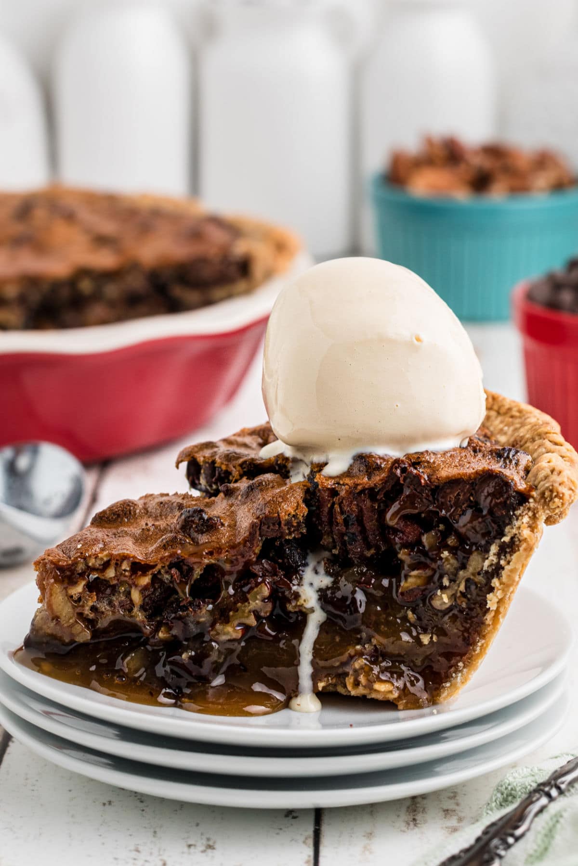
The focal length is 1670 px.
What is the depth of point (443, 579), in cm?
39.0
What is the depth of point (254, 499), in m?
0.393
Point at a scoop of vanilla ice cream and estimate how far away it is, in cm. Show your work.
Position in the image: (366, 364)
Edge pixels: (266, 335), (484, 401)
Apparent span = sqrt((484 - 266)**2 + (401 - 335)**2) = 228 px
Real span ~ 5.4 cm
Depth = focal length * real span / apparent span = 1670 * 5.4 / 228 = 39.6 cm
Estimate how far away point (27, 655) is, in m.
0.387
